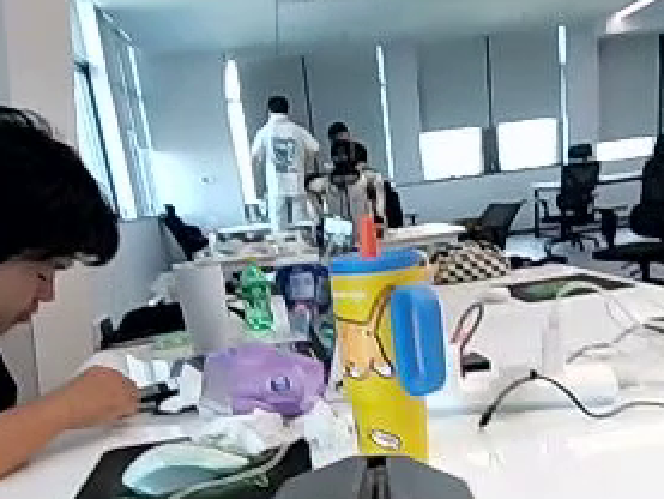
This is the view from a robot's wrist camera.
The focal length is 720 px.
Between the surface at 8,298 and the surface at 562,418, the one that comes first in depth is the surface at 562,418.
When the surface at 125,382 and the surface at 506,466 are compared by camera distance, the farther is the surface at 125,382.
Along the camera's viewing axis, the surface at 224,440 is 752 mm out.
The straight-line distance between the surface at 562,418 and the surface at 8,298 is 672 mm.
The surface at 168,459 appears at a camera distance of 711 mm.
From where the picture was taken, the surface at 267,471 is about 715 mm away.
